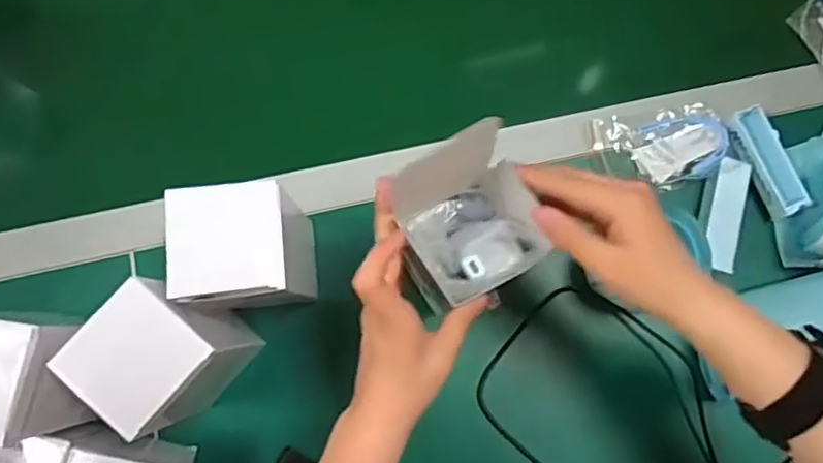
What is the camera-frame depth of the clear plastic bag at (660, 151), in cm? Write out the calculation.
Opposite edges: (591, 158), (729, 139)
Actual span across the line of sight ~ 12.7 cm
Apparent span = sqrt((729 - 591)**2 + (158 - 139)**2) = 139 px
Focal length ~ 650 px
Distance from the camera = focal length * actual span / apparent span = 650 * 12.7 / 139 = 59.4 cm
